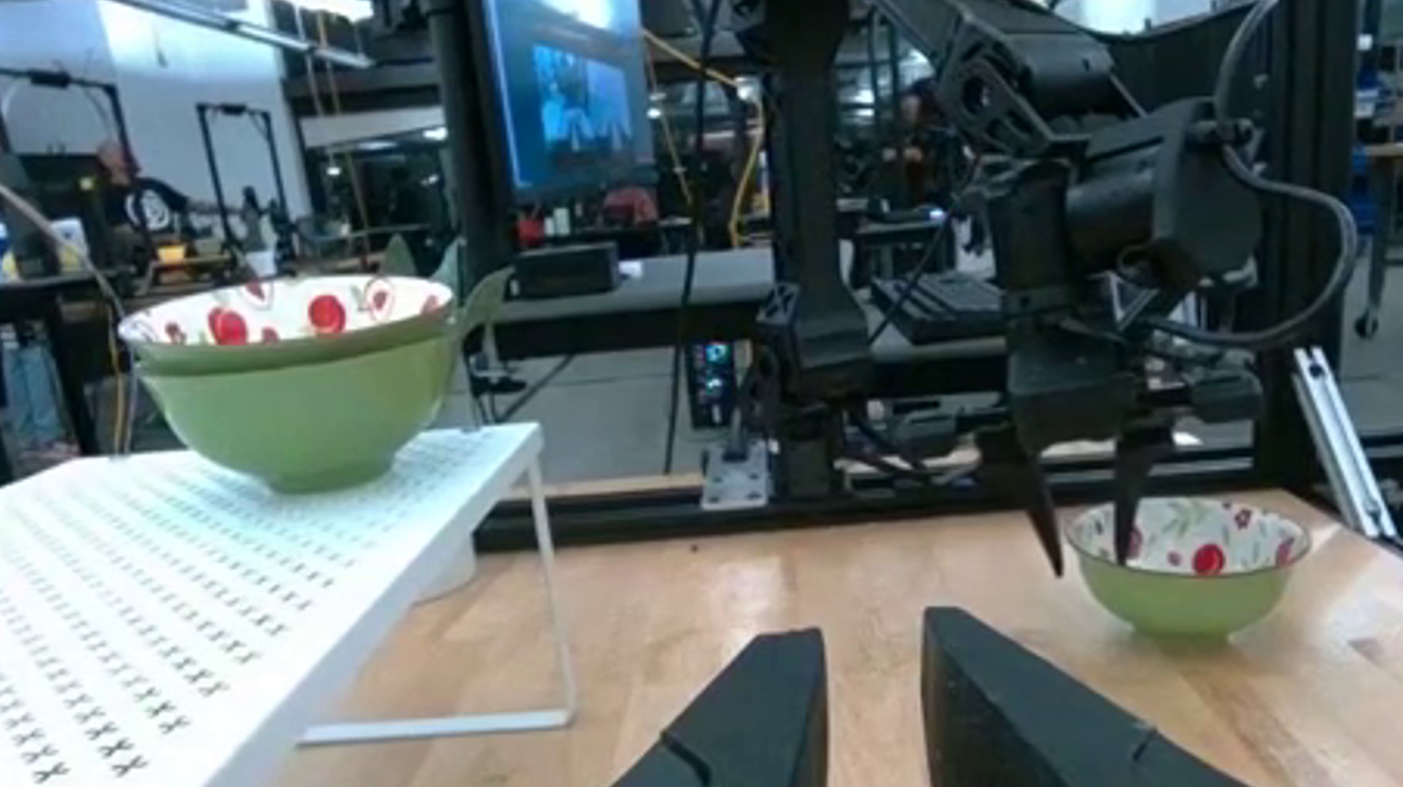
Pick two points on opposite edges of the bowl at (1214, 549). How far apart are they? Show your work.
True size ≈ 9.8 cm
Opposite edges: (1081, 567), (1292, 567)
Size in the image = 1292 - 1081 = 211 px
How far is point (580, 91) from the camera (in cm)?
117.9
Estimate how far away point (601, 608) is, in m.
0.642
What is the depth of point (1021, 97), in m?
0.478
